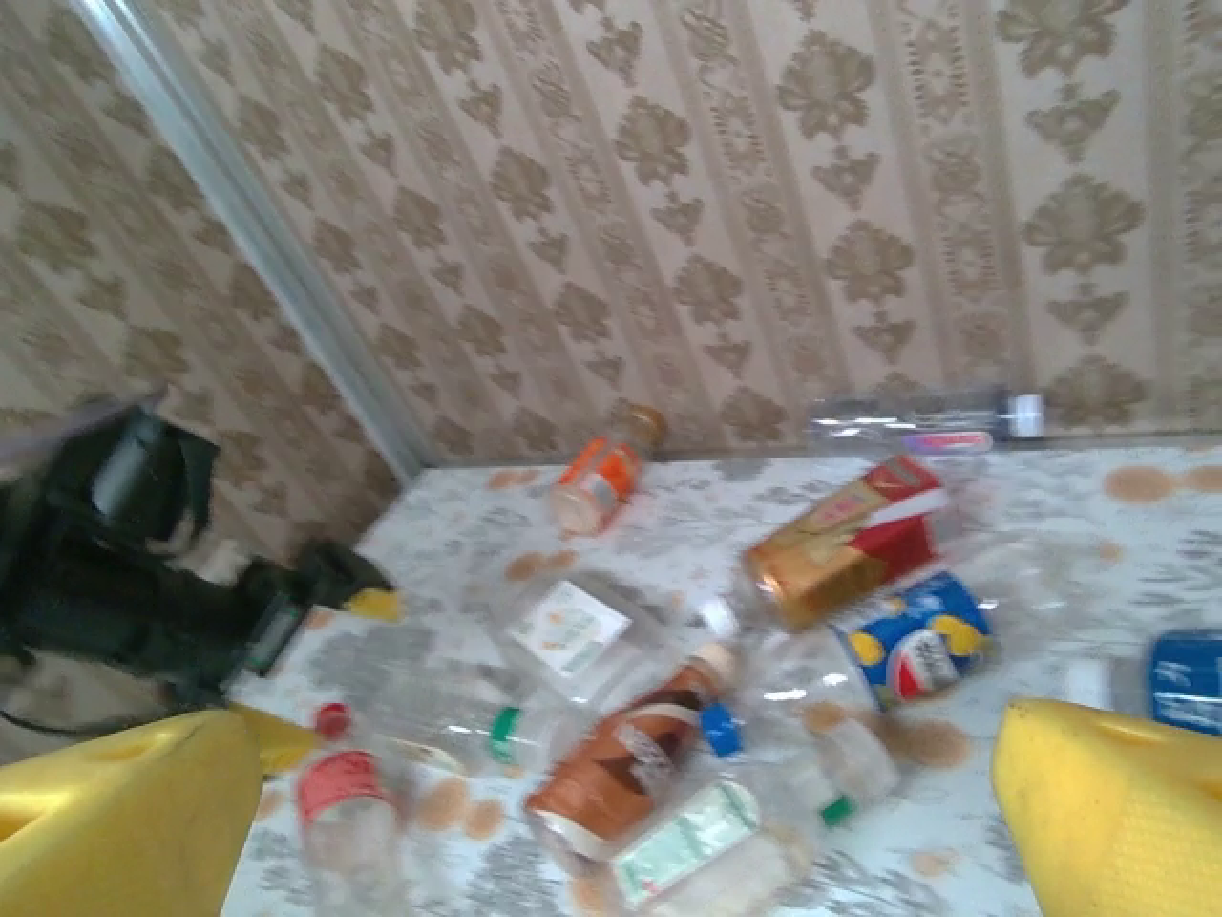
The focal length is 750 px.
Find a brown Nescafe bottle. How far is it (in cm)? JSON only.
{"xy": [604, 788], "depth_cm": 41.7}
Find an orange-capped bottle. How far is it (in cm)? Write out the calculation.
Location: (596, 486)
Endpoints: (584, 448), (632, 488)
Size in the image = √((632 - 584)² + (488 - 448)²) = 62 px
Real size ≈ 6.0 cm
Distance from the camera = focal length × real size / size in the image = 750 × 6.0 / 62 = 72.6 cm
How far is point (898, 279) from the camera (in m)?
0.572
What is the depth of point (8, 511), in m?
0.333
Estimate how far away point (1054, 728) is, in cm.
8.2
